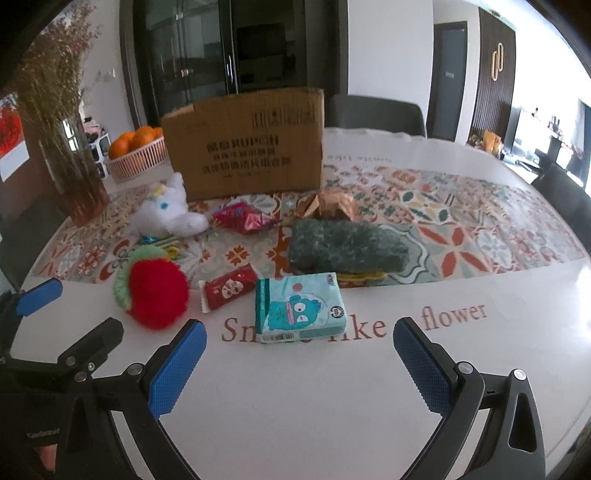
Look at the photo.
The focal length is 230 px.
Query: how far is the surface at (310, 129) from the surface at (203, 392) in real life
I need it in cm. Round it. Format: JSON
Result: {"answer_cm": 32}
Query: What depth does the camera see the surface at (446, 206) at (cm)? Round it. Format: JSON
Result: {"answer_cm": 32}
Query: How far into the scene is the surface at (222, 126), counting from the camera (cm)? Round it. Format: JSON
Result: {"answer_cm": 26}
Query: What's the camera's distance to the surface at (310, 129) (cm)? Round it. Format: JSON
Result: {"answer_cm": 27}
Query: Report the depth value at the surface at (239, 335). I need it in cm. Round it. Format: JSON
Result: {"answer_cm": 19}
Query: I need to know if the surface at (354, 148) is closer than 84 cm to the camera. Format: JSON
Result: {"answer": true}
